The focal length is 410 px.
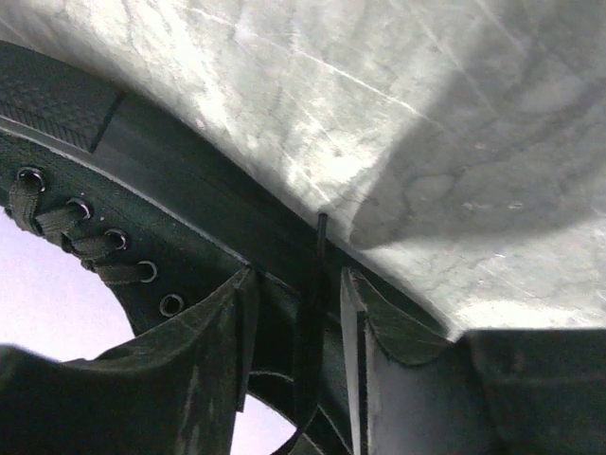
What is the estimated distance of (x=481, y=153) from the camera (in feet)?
0.268

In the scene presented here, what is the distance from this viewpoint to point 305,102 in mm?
97

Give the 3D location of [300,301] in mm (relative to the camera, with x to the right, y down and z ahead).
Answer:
(-1, 28, 156)

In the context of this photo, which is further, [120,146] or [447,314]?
[447,314]

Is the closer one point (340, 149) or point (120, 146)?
point (340, 149)

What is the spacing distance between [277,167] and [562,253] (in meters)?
0.083

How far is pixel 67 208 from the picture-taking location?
0.147 metres

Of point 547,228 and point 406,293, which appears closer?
point 547,228

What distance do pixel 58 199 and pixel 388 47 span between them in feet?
0.422

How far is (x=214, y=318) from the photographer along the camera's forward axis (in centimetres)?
9.7

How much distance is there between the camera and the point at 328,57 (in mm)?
81

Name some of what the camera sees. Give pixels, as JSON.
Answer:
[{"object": "thin lace strand", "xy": [321, 266]}]

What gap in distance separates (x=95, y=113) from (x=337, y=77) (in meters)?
0.084

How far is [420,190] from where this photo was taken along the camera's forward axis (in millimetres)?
103

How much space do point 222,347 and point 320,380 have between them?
0.088m

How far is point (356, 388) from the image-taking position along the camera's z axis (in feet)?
0.361

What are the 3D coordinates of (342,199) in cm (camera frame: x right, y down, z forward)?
(1.2, -0.9, 12.8)

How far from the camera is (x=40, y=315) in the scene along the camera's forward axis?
73.8 centimetres
